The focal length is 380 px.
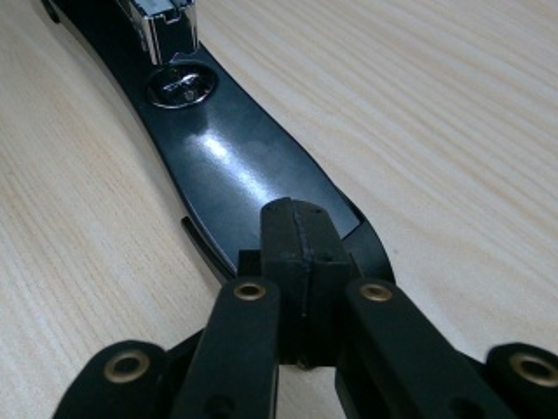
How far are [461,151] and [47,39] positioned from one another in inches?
7.53

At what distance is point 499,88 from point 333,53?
0.254 feet

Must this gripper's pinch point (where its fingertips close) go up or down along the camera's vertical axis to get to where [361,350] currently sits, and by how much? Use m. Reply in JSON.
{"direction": "down", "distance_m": 0.017}

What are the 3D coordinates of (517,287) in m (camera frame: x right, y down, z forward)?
(0.080, 0.026, 0.132)

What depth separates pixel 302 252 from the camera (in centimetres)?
7.9

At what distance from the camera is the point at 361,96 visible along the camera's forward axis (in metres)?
0.169

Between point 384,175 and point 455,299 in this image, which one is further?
point 384,175

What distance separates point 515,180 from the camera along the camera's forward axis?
0.504 ft

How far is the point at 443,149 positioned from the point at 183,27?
0.111 m

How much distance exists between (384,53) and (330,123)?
0.054m

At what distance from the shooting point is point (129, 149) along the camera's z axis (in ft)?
0.476

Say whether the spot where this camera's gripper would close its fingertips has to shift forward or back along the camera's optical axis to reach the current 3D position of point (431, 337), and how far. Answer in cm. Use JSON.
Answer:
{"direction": "back", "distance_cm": 5.2}

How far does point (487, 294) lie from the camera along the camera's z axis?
0.129 m

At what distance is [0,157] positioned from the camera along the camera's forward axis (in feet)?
0.452

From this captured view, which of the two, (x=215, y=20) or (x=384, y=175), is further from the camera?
(x=215, y=20)

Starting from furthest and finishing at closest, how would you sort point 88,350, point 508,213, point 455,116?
point 455,116
point 508,213
point 88,350

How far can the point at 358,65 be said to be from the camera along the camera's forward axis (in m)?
0.179

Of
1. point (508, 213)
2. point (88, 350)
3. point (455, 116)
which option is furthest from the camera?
point (455, 116)

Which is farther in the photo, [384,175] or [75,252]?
[384,175]

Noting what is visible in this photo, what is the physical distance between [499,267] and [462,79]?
9.3 cm

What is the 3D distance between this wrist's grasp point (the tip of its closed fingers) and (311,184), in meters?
0.022

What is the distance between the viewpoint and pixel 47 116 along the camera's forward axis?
14.9 cm

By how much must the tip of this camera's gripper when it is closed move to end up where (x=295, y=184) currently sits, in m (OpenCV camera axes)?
(0.003, -0.015, 0.014)

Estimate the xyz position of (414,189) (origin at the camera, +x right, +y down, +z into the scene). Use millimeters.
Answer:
(51, -8, 147)

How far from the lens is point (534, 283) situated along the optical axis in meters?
0.133

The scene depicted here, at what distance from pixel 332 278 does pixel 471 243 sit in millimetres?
85

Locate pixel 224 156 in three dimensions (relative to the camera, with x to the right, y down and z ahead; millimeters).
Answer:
(-19, -18, 130)
